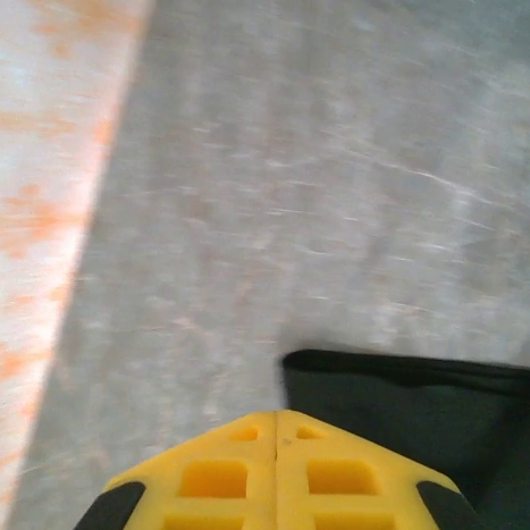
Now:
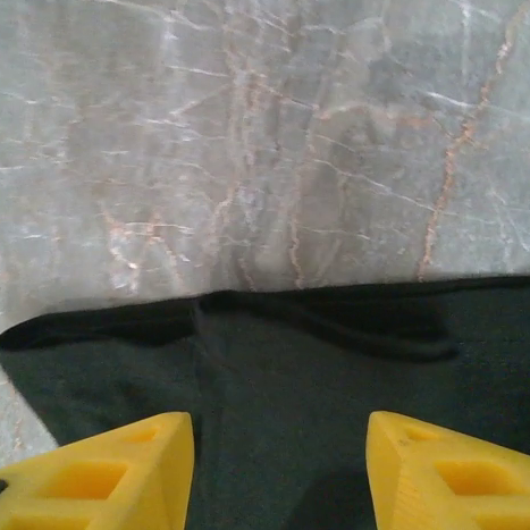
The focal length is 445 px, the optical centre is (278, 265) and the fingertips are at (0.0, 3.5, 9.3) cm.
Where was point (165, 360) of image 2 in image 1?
[413, 398]
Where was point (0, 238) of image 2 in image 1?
[292, 294]
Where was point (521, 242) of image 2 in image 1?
out of view
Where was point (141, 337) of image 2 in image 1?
[394, 379]
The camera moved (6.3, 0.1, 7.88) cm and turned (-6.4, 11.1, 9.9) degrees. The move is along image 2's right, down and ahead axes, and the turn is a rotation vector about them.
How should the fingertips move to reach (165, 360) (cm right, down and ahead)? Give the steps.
In image 1: (413, 398)
Lens distortion: small
Without the rotation = (413, 398) rotated by (6.4, -11.1, -9.9) degrees = (336, 325)
Shift in x = 336 - 165 = 171 px
Pixels from centre = 336 - 278 = 58 px
Depth = (focal length * move right - pixels from centre * move ahead) / shift = (445 * 6.3 - 58 * 7.88) / 171 = (2803.5 - 457.04) / 171 = 2346.46 / 171 = 13.7 cm
Right of the camera = (x - centre x) * depth / focal length = (165 - 278) * 13.7 / 445 = -3.5 cm
Down from the camera = (y - centre y) * depth / focal length = (360 - 265) * 13.7 / 445 = 2.9 cm
From the fingertips = (right, down, depth) - fingertips = (-3.5, 2.9, 13.7) - (0.0, 3.5, 9.3) = (-3.5, -0.6, 4.4) cm
Between the fingers? no
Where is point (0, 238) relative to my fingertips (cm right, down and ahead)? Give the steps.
In image 1: (292, 294)
Lens distortion: small
Without the rotation = (292, 294) rotated by (6.4, -11.1, -9.9) degrees = (206, 249)
Shift in x = 206 - 0 = 206 px
Pixels from centre = 206 - 278 = -72 px
Depth = (focal length * move right - pixels from centre * move ahead) / shift = (445 * 6.3 - (-72) * 7.88) / 206 = (2803.5 - (-567.36)) / 206 = 3370.86 / 206 = 16.4 cm
Right of the camera = (x - centre x) * depth / focal length = (0 - 278) * 16.4 / 445 = -10.2 cm
Down from the camera = (y - centre y) * depth / focal length = (238 - 265) * 16.4 / 445 = -1.0 cm
From the fingertips = (right, down, depth) - fingertips = (-10.2, -1.0, 16.4) - (0.0, 3.5, 9.3) = (-10.2, -4.5, 7.1) cm
Between the fingers? no
